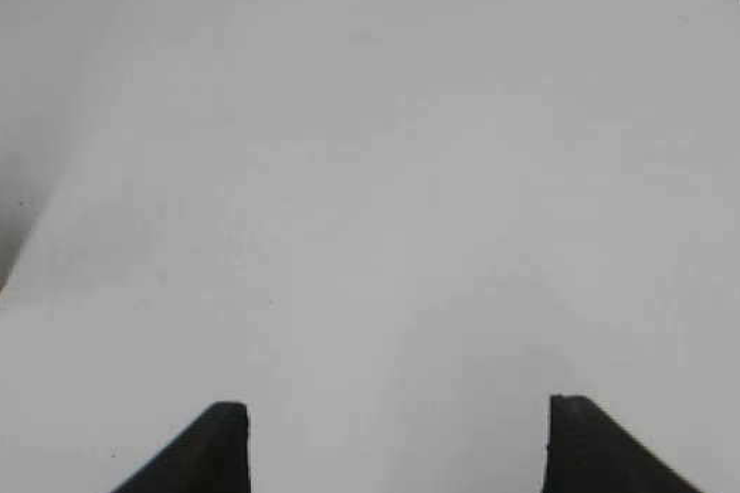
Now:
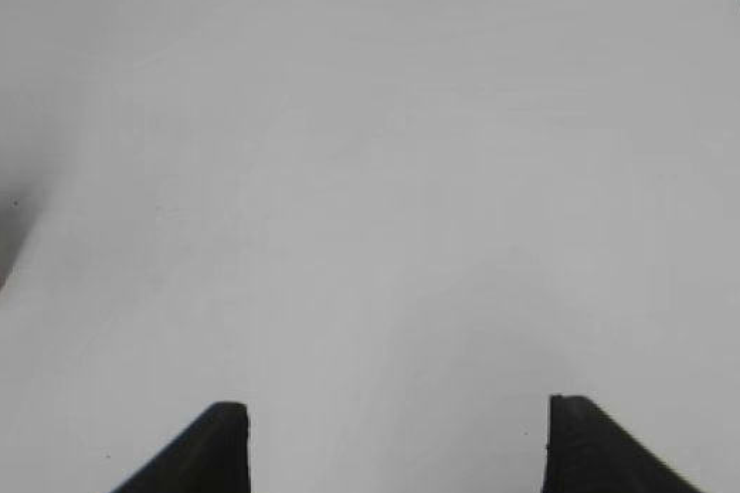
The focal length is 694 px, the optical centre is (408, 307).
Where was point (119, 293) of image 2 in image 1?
[120, 294]
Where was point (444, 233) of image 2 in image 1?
[444, 232]
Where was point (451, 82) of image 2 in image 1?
[451, 81]
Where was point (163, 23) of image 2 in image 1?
[163, 24]
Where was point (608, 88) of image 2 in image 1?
[609, 86]
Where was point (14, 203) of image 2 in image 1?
[19, 203]
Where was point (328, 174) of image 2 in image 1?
[328, 174]
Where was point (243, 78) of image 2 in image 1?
[243, 78]
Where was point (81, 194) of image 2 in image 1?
[82, 195]
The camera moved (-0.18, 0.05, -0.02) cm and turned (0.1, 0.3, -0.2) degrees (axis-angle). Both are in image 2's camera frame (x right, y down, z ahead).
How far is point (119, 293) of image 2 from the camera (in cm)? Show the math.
In image 1: (120, 294)
Lens distortion: small
With the camera's turn undone = (120, 294) rotated by (-0.1, -0.3, 0.2) degrees = (116, 294)
Shift in x = 116 - 119 = -3 px, too small to triangulate
Depth by eye ≈ 42.2 cm
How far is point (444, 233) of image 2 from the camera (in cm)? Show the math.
In image 1: (444, 232)
Lens distortion: small
With the camera's turn undone = (444, 232) rotated by (-0.1, -0.3, 0.2) degrees = (441, 233)
Shift in x = 441 - 444 = -3 px, too small to triangulate
Depth by eye ≈ 45.8 cm
